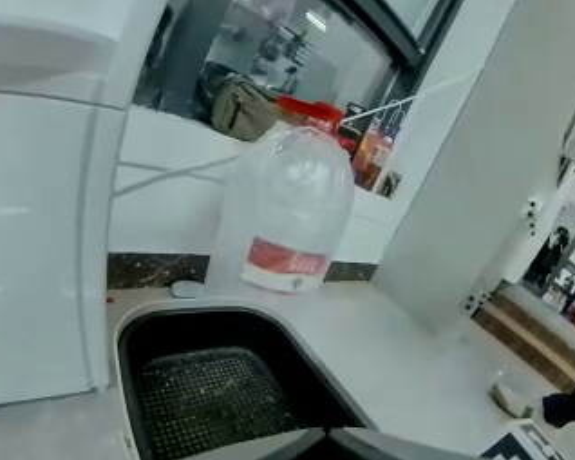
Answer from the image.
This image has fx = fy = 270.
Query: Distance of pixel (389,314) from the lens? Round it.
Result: about 1.00 m
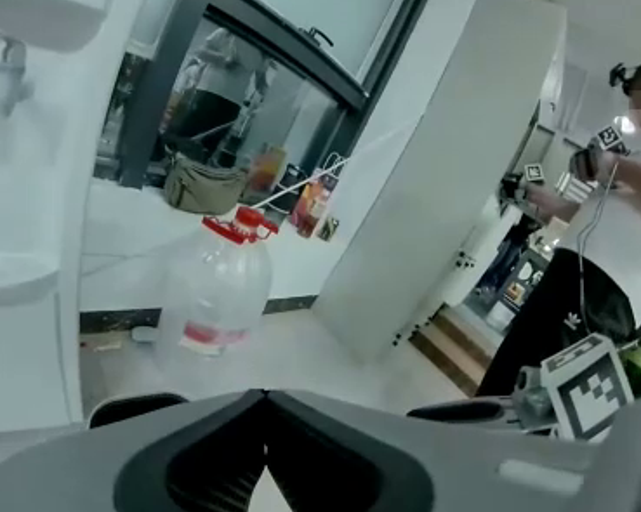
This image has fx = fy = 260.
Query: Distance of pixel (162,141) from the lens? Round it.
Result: about 0.87 m
